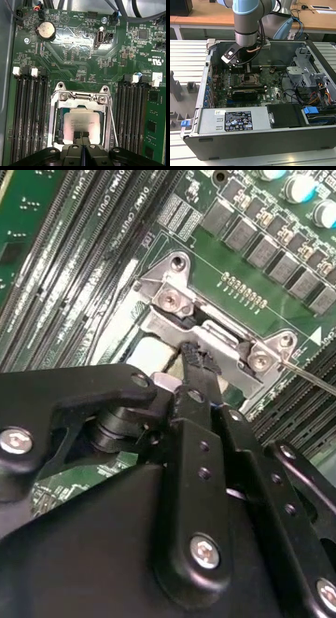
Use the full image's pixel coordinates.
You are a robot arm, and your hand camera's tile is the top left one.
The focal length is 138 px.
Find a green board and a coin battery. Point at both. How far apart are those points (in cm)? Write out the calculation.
Green board: at (77, 59), depth ≈ 17.2 cm
Coin battery: at (45, 29), depth ≈ 16.5 cm
Offset across the image ≈ 5.2 cm
Depth offset = 17.2 - 16.5 = 0.7 cm
Total distance = √(offset across the image² + depth offset²) = √(5.2² + 0.7²) = 5.2 cm
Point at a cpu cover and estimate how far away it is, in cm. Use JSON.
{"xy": [80, 103], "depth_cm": 16.3}
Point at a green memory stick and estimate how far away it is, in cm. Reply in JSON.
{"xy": [157, 117], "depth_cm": 14.8}
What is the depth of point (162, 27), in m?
0.18
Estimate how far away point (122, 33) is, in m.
0.17
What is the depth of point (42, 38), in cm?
16.9
